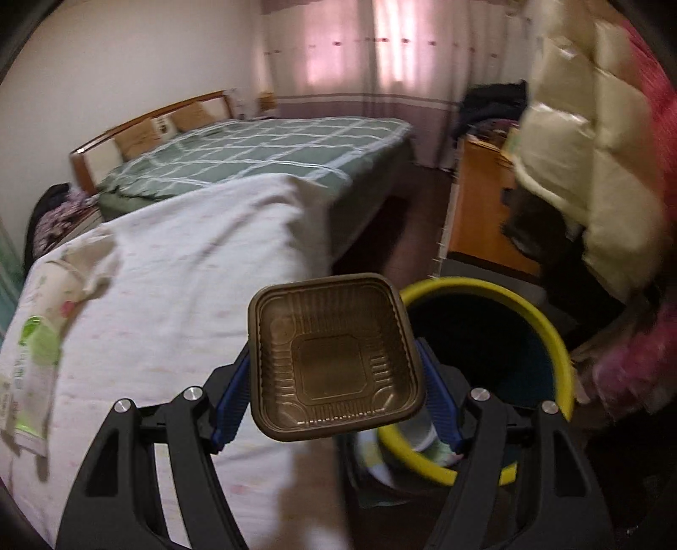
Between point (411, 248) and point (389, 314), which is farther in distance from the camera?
point (411, 248)

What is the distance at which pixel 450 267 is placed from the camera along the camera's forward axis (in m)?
0.549

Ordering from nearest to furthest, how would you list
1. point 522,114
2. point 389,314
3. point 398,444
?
point 389,314 < point 398,444 < point 522,114

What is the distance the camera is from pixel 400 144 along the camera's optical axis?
1507 millimetres

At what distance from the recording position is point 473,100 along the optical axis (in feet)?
5.619

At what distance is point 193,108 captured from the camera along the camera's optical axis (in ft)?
6.429

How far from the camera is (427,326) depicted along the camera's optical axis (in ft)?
0.991

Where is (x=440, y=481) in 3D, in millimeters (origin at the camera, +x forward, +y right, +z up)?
(135, 77, -150)

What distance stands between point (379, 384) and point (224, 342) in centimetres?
13.6

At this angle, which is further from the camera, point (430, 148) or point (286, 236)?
point (430, 148)

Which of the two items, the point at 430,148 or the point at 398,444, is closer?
the point at 398,444

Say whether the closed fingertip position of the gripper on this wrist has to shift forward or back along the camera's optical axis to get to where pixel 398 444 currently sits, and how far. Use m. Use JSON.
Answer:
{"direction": "forward", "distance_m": 0.034}

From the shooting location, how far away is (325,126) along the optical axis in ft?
5.436

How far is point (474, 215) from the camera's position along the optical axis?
0.656 m

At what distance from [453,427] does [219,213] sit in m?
0.352

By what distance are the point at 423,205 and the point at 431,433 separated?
193.6 centimetres

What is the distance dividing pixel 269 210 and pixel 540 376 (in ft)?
1.323

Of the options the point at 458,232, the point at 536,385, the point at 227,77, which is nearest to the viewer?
the point at 536,385

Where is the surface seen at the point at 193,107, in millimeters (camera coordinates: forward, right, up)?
(1963, -1477, 1766)

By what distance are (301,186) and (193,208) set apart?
0.179 m

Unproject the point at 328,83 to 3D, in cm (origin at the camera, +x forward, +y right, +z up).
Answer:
(240.8, -9.1, 224.9)

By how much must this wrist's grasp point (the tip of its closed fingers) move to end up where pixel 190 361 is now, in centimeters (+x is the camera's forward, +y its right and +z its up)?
(4.3, -11.4, -2.9)

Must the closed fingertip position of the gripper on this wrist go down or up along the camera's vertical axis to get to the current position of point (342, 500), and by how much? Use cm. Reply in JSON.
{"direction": "down", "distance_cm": 9.4}

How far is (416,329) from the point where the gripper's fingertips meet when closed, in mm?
192

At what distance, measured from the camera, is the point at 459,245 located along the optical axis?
55.4 cm

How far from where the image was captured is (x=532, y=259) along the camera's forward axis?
0.496 meters

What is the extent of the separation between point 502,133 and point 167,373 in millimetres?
1818
